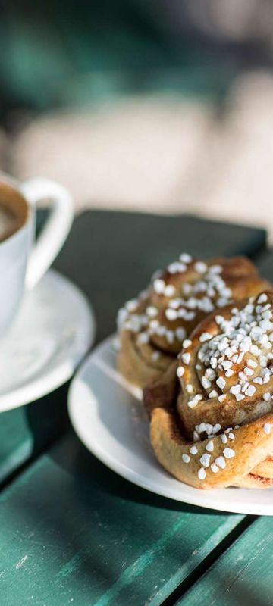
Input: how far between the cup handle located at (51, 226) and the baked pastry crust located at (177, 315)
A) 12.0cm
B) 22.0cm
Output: A)
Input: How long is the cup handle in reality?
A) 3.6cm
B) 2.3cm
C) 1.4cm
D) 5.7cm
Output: D)
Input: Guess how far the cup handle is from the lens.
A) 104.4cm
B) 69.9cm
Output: B)
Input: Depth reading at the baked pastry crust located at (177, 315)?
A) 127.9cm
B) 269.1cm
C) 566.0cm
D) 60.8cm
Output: D)
